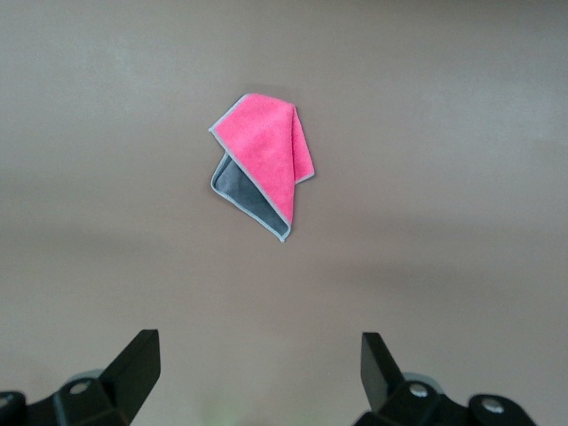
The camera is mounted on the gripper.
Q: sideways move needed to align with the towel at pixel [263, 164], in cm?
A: For the towel at pixel [263, 164]: 2.2 cm to the left.
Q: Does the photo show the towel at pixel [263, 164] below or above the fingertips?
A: The towel at pixel [263, 164] appears above the fingertips in the photo.
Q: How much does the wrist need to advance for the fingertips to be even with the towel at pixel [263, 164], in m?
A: 0.391 m more.
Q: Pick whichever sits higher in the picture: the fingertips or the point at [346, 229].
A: The point at [346, 229] is higher in the picture.
